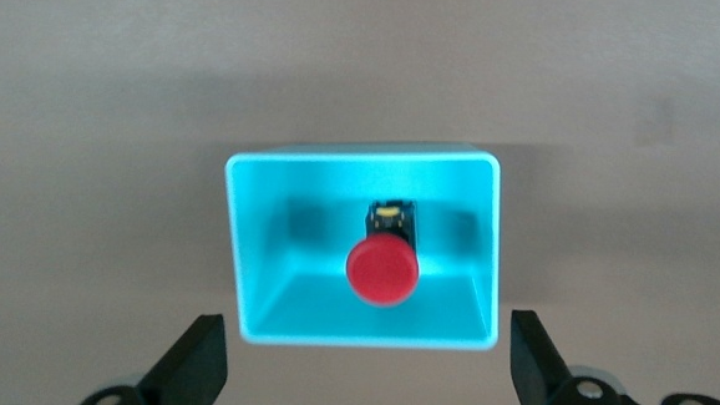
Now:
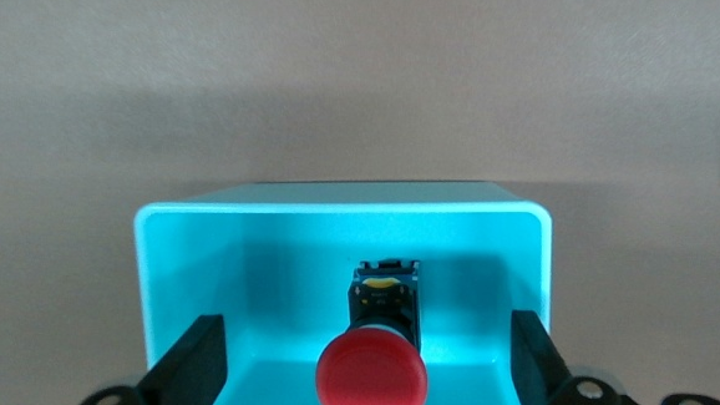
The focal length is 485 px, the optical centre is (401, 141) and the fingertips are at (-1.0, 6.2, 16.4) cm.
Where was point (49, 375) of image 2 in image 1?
[142, 287]
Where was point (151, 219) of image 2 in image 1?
[235, 166]
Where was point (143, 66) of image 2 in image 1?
[212, 58]
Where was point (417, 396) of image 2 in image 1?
[412, 280]
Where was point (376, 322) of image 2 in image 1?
[385, 233]
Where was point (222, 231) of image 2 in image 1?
[276, 177]
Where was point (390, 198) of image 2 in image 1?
[394, 150]
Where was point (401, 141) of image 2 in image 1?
[402, 112]
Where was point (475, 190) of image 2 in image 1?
[453, 146]
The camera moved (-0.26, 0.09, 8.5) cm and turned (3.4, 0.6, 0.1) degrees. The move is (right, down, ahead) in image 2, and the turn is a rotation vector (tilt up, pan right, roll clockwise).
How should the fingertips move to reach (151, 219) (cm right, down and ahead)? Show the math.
In image 1: (235, 166)
Lens distortion: small
With the camera's turn undone = (235, 166) rotated by (-3.4, -0.6, -0.1) degrees = (229, 195)
Shift in x = 229 - 151 = 78 px
Pixels from centre = 229 - 401 = -172 px
Depth = (focal length * move right - pixels from centre * move ahead) / shift = (485 * (-0.26) - (-172) * 8.5) / 78 = (-126.1 - (-1462)) / 78 = 1335.9 / 78 = 17.1 cm
Right of the camera = (x - centre x) * depth / focal length = (151 - 401) * 17.1 / 485 = -8.8 cm
Down from the camera = (y - centre y) * depth / focal length = (219 - 141) * 17.1 / 485 = 2.8 cm
From the fingertips = (right, down, depth) - fingertips = (-8.8, 2.8, 17.1) - (-1.0, 6.2, 16.4) = (-7.8, -3.4, 0.7) cm
Is that point where the fingertips would close? no
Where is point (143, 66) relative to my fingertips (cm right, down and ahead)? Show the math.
In image 1: (212, 58)
Lens distortion: small
With the camera's turn undone = (212, 58) rotated by (-3.4, -0.6, -0.1) degrees = (208, 87)
Shift in x = 208 - 143 = 65 px
Pixels from centre = 208 - 401 = -193 px
Depth = (focal length * move right - pixels from centre * move ahead) / shift = (485 * (-0.26) - (-193) * 8.5) / 65 = (-126.1 - (-1640.5)) / 65 = 1514.4 / 65 = 23.3 cm
Right of the camera = (x - centre x) * depth / focal length = (143 - 401) * 23.3 / 485 = -12.4 cm
Down from the camera = (y - centre y) * depth / focal length = (66 - 141) * 23.3 / 485 = -3.6 cm
From the fingertips = (right, down, depth) - fingertips = (-12.4, -3.6, 23.3) - (-1.0, 6.2, 16.4) = (-11.4, -9.8, 6.9) cm
Is that point where the fingertips would close? no
